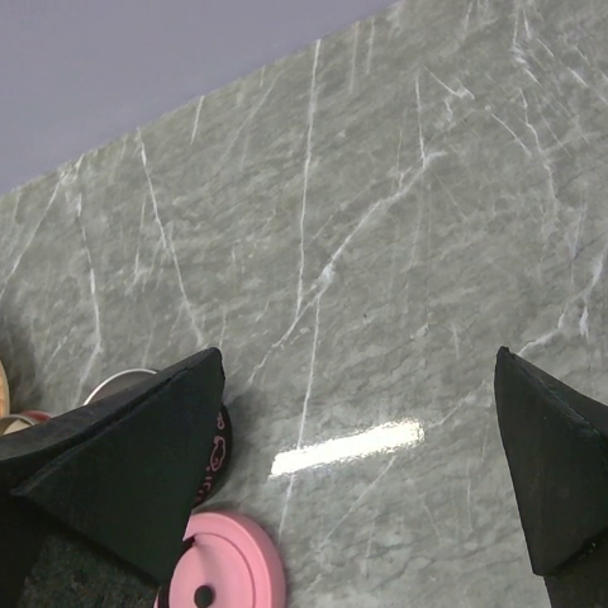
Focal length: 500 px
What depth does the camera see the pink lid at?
Roughly 15.0 inches.

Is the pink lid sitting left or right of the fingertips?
Left.

